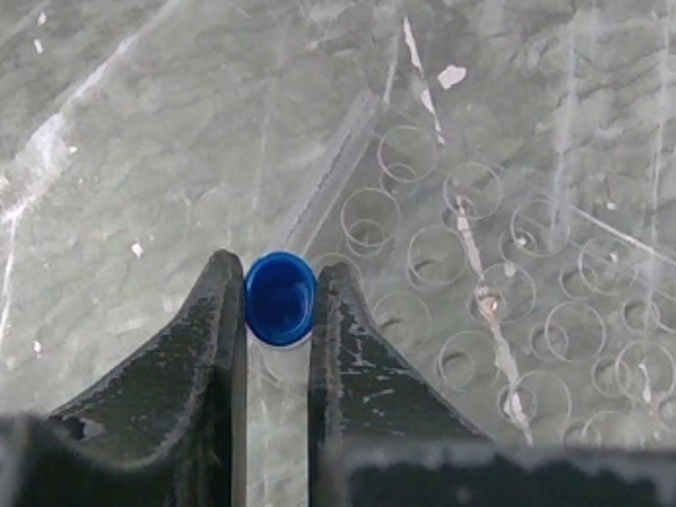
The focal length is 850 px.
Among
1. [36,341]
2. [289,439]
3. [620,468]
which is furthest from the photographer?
[36,341]

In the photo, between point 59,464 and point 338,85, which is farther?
point 338,85

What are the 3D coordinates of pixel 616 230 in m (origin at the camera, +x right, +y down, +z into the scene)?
(0.080, -0.007, 0.245)

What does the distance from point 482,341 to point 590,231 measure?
4.5cm

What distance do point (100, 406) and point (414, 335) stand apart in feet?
0.522

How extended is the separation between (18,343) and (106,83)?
0.079 meters

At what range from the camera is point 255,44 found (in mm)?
252

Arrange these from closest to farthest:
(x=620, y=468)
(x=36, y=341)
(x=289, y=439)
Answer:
(x=620, y=468) → (x=289, y=439) → (x=36, y=341)

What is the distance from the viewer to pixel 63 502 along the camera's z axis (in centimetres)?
3.7

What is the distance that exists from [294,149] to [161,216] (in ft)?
0.141

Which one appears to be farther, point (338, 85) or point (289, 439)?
point (338, 85)

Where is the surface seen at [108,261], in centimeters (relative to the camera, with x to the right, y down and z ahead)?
(-6.5, 0.2, 24.0)

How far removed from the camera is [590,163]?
24.8 centimetres

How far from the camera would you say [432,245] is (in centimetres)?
24.3

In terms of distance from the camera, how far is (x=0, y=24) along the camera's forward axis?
25.1 centimetres

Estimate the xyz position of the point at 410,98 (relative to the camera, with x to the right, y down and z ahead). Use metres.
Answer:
(0.021, -0.046, 0.250)

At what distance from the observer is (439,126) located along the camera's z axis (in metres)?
0.249

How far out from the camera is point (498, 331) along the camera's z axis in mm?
239

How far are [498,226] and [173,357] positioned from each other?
160 mm

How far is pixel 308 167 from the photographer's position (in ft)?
0.807

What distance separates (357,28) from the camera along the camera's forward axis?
0.832ft

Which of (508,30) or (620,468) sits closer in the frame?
(620,468)

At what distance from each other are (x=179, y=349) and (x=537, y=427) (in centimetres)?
15.6
